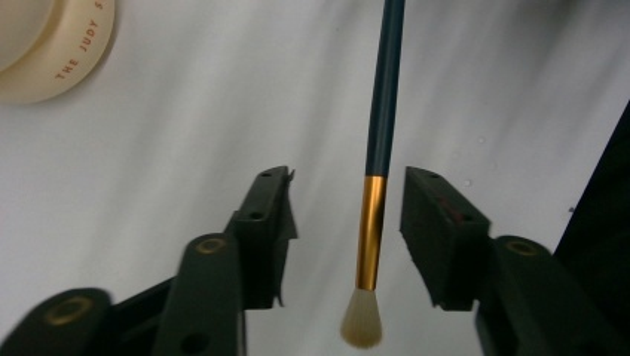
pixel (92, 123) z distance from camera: 17.3 cm.
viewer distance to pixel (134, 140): 17.2 cm.
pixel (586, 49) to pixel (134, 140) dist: 23.8 cm.
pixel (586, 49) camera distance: 16.1 cm.
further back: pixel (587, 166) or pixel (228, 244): Pixel (587, 166).
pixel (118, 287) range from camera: 17.8 cm.
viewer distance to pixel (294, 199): 17.1 cm.
